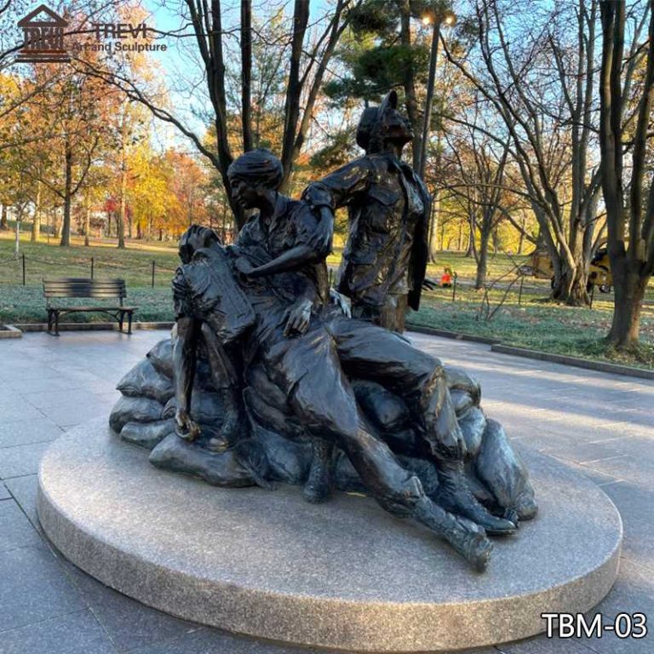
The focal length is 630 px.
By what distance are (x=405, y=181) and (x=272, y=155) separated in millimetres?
1177

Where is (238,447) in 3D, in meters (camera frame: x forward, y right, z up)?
(3.65, -0.51, -0.69)

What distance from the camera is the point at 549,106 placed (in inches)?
754

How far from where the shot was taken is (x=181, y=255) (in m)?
3.95

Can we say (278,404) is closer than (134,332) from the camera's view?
Yes

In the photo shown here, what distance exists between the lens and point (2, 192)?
1289 inches

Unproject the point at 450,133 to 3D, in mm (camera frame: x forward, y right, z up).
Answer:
(22219, 4345, 6794)

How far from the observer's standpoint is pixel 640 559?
3.38m

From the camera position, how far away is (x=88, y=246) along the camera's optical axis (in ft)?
120

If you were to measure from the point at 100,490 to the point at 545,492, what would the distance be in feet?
8.25

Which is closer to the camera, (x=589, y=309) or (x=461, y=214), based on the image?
(x=589, y=309)

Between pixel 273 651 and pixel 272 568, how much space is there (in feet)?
1.04

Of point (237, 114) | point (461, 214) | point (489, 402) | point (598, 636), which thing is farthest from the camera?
point (461, 214)

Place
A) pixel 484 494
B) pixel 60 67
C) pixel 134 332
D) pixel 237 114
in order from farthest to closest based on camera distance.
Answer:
pixel 237 114
pixel 60 67
pixel 134 332
pixel 484 494

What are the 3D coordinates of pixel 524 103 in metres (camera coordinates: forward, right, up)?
(18.97, 5.90, 6.69)

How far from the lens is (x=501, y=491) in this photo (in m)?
3.34

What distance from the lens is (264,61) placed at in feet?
65.2

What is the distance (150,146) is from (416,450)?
38286 millimetres

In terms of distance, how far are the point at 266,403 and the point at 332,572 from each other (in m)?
1.31

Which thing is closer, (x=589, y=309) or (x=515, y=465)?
(x=515, y=465)

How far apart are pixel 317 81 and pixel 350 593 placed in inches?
443

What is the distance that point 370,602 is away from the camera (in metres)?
2.46

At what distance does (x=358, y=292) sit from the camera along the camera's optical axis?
453cm
